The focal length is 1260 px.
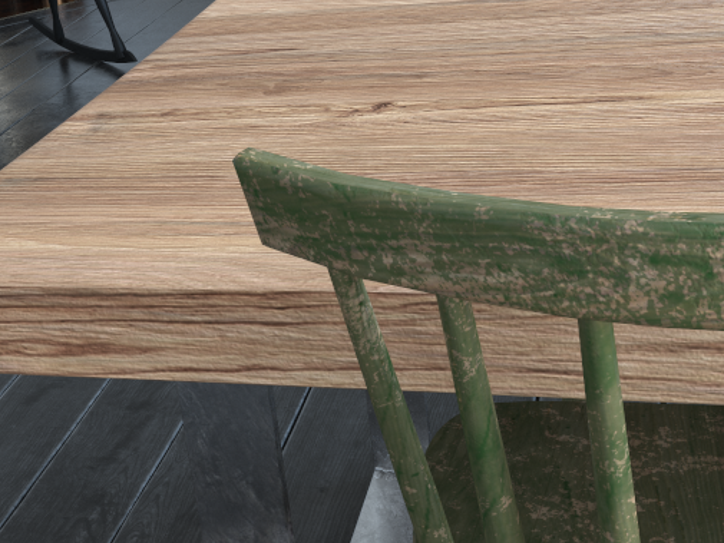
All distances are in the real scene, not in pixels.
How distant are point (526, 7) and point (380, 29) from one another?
15cm

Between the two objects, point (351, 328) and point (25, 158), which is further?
point (25, 158)

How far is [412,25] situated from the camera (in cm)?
123

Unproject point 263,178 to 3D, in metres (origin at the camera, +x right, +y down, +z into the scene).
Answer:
(-0.05, -0.04, 0.59)

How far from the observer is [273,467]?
109 centimetres

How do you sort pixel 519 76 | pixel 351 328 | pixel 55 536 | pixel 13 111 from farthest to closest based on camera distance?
pixel 13 111 → pixel 55 536 → pixel 519 76 → pixel 351 328

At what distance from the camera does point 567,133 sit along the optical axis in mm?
905

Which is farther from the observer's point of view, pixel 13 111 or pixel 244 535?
pixel 13 111

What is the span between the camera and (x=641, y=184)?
806 mm

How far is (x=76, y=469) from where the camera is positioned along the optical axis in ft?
6.21

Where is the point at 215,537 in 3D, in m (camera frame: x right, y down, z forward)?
(-0.13, 0.23, 1.13)

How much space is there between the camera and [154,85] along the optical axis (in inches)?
44.7

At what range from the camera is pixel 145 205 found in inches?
33.6

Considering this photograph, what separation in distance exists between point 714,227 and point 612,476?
140 millimetres

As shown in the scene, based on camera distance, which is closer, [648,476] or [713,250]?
[713,250]

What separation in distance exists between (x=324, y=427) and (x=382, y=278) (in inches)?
53.9

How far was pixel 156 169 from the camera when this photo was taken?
3.02 feet

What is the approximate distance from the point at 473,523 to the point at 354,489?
2.73ft

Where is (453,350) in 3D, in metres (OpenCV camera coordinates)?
(0.04, 0.04, 0.60)

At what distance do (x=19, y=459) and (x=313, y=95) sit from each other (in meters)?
1.08

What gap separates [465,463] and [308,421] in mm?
935

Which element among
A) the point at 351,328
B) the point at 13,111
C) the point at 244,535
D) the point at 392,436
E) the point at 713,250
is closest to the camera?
the point at 713,250

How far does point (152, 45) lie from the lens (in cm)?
416
